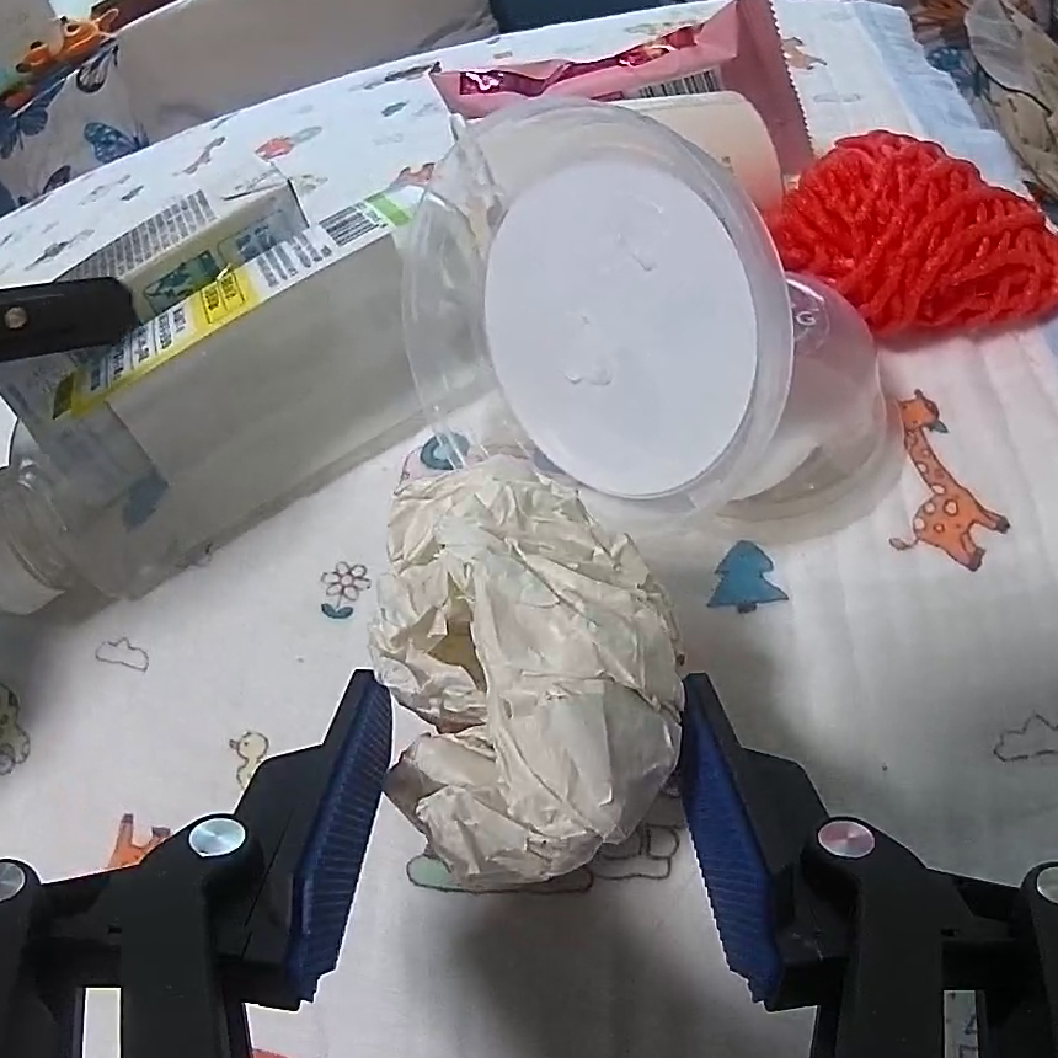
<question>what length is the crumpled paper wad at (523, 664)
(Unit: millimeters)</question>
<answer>62</answer>
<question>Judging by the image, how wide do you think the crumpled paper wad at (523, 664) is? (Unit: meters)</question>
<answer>0.043</answer>
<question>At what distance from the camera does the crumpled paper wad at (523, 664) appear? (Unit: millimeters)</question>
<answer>93</answer>
